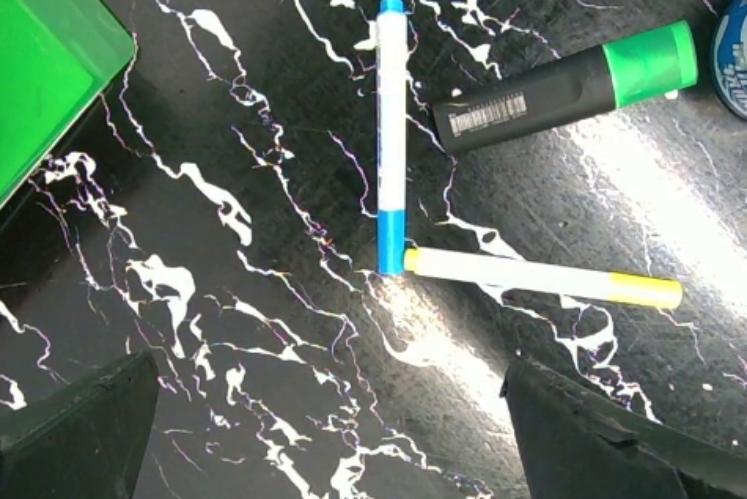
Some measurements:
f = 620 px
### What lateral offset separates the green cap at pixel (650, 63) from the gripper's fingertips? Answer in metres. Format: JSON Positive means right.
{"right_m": 0.126}

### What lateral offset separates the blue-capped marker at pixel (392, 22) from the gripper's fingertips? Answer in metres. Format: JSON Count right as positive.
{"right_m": 0.024}

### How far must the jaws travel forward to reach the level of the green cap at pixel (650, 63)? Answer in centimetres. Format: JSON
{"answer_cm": 14.7}

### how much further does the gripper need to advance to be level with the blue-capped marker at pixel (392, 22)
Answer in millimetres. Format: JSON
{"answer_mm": 182}

